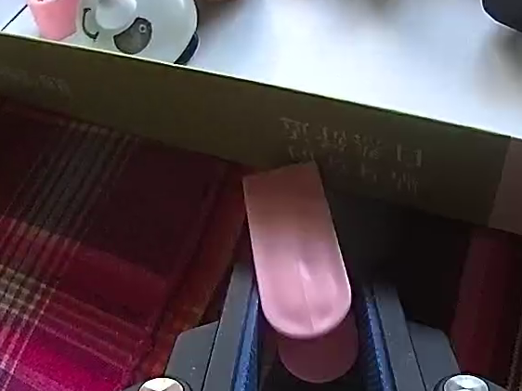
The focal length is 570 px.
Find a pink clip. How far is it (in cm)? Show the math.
Location: (295, 246)
Edges: (258, 285), (344, 265)
Size in pixels = sqrt((344 - 258)^2 + (285 - 265)^2) = 88 px
Actual size: about 1.7 cm
Distance from the camera = focal length * actual size / size in pixels = 570 * 1.7 / 88 = 11.0 cm
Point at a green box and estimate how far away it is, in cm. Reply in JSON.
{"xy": [393, 83], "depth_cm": 16.7}
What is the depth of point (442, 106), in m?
0.16
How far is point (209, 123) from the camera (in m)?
0.14
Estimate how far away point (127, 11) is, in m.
0.17
